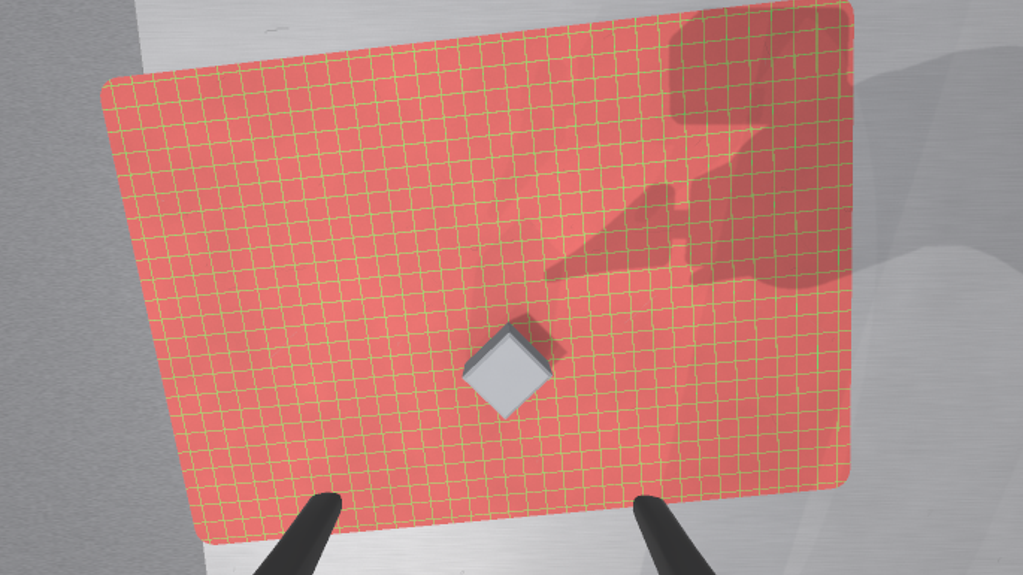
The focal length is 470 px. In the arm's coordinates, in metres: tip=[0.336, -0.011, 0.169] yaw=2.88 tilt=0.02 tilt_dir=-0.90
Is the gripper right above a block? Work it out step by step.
Block: pixel (507, 371)
Spot straight below the gripper: (494, 348)
Error right in the image ≈ 0.006 m
Error up in the image ≈ -0.010 m
Image right, in the arm's axes = (cos(yaw), sin(yaw)) = (cos(2.88), sin(2.88)) = (-0.966, 0.259)
Image up, in the arm's axes = (-sin(yaw), cos(yaw)) = (-0.259, -0.966)
Move = error right × image right + error up × image up = 0.006 × (-0.966, 0.259) + (-0.010) × (-0.259, -0.966) = (-0.003, 0.011) m
Goal = tip + move = (0.336, -0.011) + (-0.003, 0.011) = (0.333, 0.000) m
Distance to move = √((-0.003)² + 0.011²) = 0.011 m
Lined up (within 0.02 m)? 0.011 < 0.02, so yes
